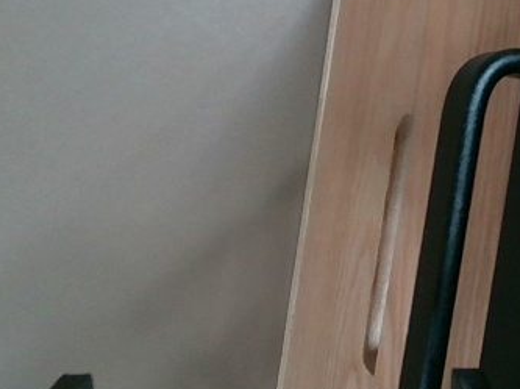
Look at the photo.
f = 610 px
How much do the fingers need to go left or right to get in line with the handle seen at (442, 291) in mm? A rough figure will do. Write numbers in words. right by forty-eight millimetres
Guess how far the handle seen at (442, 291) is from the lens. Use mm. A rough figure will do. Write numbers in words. one hundred sixty-seven millimetres
